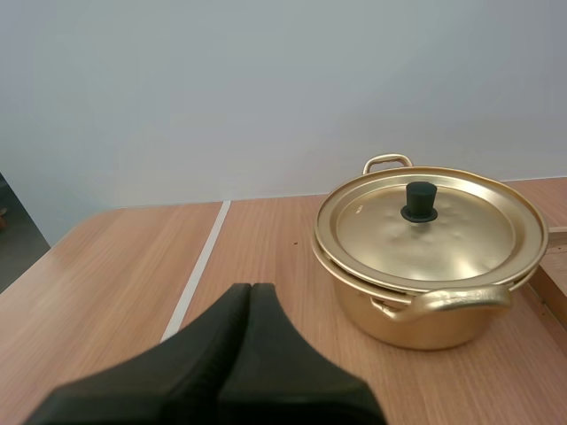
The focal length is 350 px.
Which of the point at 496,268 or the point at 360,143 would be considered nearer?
the point at 496,268

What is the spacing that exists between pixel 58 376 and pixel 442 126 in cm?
47.0

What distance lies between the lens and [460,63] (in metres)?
0.386

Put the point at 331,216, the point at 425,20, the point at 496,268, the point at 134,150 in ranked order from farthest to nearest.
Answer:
the point at 134,150, the point at 425,20, the point at 331,216, the point at 496,268

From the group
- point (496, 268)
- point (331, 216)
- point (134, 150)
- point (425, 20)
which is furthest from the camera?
point (134, 150)

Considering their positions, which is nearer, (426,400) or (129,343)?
(426,400)

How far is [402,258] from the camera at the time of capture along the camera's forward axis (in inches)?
9.19

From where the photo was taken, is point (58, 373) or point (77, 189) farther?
point (77, 189)

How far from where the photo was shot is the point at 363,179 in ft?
1.077

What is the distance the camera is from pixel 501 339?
258mm

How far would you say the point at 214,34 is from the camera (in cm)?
38.7

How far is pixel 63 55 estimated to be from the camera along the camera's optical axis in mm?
410

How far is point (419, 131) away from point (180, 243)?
328mm

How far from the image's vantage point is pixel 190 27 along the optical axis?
0.384 m

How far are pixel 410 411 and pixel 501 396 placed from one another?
0.200ft

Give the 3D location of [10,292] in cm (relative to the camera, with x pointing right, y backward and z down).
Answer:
(-30.6, -37.3, 8.9)

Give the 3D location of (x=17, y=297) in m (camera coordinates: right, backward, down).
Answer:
(-0.291, -0.364, 0.092)

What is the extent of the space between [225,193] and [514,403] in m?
0.398

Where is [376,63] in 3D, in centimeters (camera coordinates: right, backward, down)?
(9.9, -39.2, -17.0)

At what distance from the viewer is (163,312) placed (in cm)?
32.2

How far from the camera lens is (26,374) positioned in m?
0.277

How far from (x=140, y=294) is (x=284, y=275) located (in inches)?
5.82

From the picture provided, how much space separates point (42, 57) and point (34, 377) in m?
0.361
